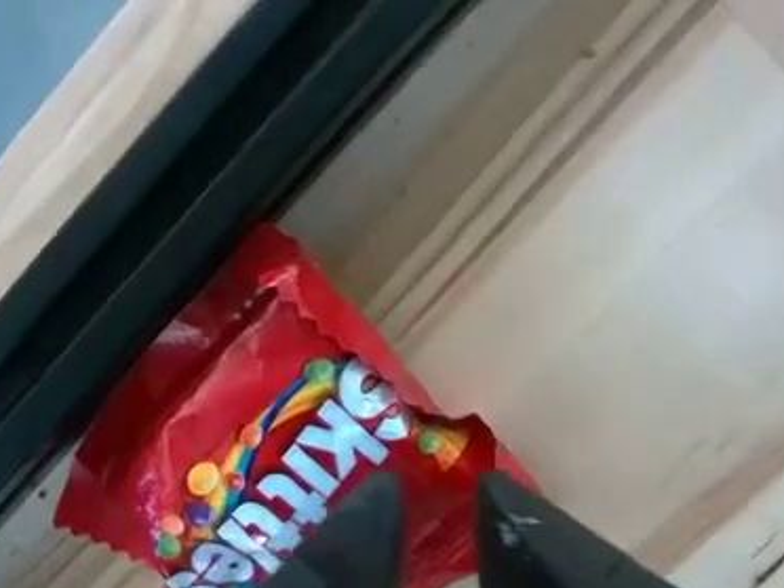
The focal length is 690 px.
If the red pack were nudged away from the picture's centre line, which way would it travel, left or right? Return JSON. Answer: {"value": "left"}
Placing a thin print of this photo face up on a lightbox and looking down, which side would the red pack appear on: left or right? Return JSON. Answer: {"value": "left"}
